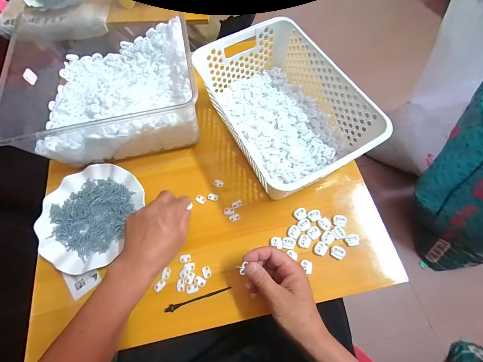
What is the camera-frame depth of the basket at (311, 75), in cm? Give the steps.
Opposite edges: (247, 28), (335, 170)
Actual size parallel to the image plane ≈ 31.0 cm
Apparent size = √((335 − 247)² + (170 − 28)²) = 167 px
Focal length ≈ 220 px
Depth = focal length × actual size ÷ apparent size = 220 × 31.0 ÷ 167 = 40.8 cm
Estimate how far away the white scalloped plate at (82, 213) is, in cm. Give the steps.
Opposite edges: (113, 164), (59, 271)
Actual size parallel to the image plane ≈ 21.3 cm
Apparent size = √((113 − 59)² + (271 − 164)²) = 120 px
Depth = focal length × actual size ÷ apparent size = 220 × 21.3 ÷ 120 = 39.0 cm
